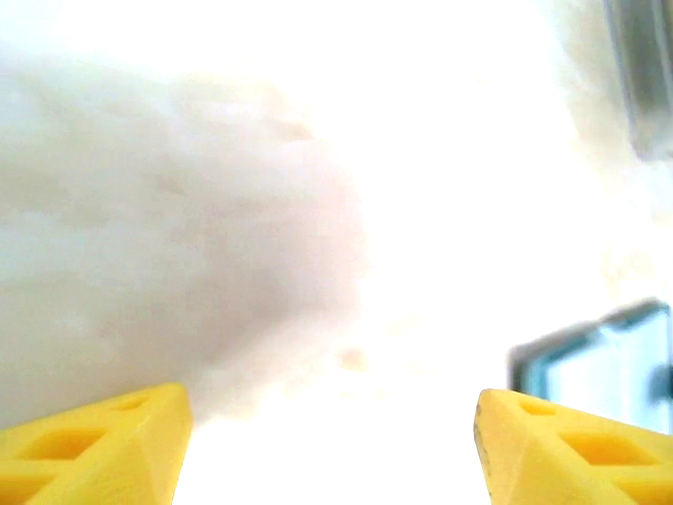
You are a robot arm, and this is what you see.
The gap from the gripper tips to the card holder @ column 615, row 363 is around 18.1 centimeters.
